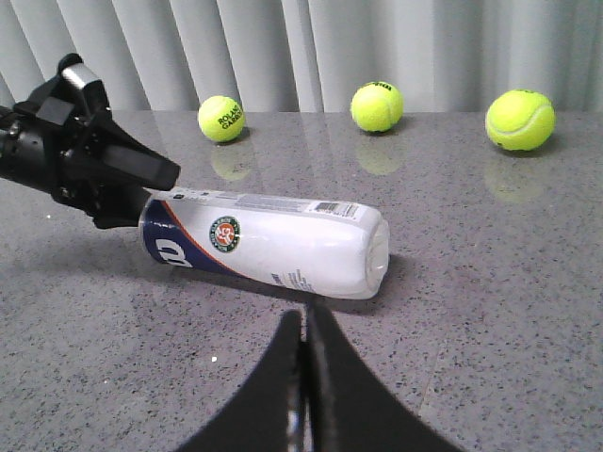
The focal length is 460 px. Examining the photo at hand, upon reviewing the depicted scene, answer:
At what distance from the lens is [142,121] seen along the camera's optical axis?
83.9 cm

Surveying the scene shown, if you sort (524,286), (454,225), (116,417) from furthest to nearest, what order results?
(454,225), (524,286), (116,417)

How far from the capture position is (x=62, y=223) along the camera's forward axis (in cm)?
54.8

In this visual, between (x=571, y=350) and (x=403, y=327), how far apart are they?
0.103 metres

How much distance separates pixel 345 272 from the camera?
1.061 ft

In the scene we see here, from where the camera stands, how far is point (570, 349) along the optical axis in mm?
293

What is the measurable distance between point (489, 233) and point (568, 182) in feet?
0.383

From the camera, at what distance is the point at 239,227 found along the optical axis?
0.357 metres

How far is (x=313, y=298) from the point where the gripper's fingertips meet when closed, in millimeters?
256

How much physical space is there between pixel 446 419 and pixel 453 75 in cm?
49.4

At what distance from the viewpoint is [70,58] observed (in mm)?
346

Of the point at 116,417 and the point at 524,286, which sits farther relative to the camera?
the point at 524,286

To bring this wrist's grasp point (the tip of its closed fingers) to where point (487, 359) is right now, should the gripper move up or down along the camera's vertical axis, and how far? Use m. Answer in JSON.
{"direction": "down", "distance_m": 0.060}

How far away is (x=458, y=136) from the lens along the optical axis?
58.1cm

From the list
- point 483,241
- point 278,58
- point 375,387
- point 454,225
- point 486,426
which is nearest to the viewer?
point 375,387

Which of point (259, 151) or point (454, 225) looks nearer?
point (454, 225)

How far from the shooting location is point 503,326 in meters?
0.317

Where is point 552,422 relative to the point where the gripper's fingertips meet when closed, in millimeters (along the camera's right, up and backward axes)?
(136, -81, -139)

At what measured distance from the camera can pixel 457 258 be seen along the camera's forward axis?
0.383 m

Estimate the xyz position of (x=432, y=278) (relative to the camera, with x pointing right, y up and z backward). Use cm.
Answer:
(10.6, -5.0, -36.8)

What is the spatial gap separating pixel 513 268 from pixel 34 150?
14.44 inches

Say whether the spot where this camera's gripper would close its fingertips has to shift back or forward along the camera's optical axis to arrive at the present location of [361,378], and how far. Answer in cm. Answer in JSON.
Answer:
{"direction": "back", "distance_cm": 3.6}

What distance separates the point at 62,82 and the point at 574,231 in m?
0.421

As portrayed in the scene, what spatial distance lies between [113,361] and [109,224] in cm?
12.3

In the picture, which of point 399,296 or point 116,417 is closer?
point 116,417

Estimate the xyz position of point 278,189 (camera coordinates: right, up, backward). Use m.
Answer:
(-0.023, 0.030, -0.538)

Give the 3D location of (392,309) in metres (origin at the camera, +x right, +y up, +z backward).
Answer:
(0.070, -0.070, -0.346)
